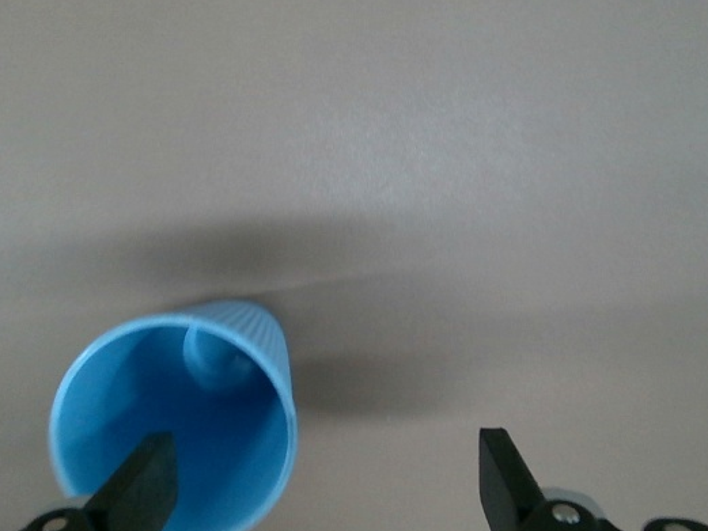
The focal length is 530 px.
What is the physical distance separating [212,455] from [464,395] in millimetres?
137

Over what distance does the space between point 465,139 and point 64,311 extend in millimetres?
233

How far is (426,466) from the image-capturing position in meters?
0.30

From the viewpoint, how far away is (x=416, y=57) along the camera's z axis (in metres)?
0.27

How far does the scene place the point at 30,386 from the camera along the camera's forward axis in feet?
0.94

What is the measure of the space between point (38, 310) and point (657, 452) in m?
0.35

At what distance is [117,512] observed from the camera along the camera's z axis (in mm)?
117

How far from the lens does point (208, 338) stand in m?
0.29

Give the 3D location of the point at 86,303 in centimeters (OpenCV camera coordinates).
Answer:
(-14.3, 2.0, 28.2)

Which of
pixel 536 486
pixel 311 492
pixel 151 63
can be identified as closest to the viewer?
pixel 536 486

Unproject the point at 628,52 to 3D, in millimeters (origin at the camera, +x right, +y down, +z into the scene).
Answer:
(147, -114, 274)

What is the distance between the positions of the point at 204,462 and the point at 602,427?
218 millimetres

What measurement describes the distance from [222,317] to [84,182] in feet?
0.40

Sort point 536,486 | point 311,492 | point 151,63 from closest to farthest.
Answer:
point 536,486 → point 151,63 → point 311,492

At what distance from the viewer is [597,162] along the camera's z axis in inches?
11.05

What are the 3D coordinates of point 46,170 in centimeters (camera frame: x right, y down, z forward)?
(-16.0, -5.0, 27.3)

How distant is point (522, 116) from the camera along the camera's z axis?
0.907 ft

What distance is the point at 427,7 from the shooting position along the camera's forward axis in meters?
0.27

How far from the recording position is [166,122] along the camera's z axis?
0.27 m

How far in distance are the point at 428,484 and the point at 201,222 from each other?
0.633 feet

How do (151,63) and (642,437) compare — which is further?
(642,437)

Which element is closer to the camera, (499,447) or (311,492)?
(499,447)
